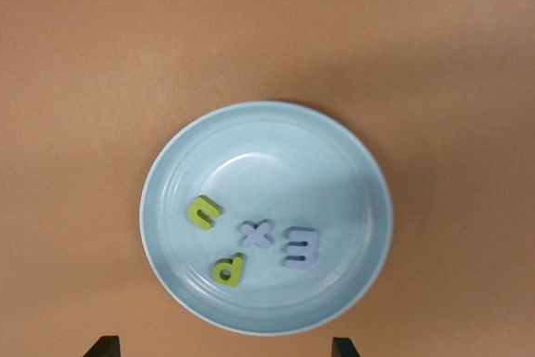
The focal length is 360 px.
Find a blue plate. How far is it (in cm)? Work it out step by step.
Pixel: (287, 191)
Edges: (140, 218), (391, 218)
Apparent span = 391 - 140 = 251 px
Real span ≈ 19.7 cm
Depth = focal length * real span / apparent span = 360 * 19.7 / 251 = 28.3 cm
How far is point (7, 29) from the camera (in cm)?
26.9
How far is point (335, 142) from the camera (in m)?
0.266
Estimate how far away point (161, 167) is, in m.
0.277
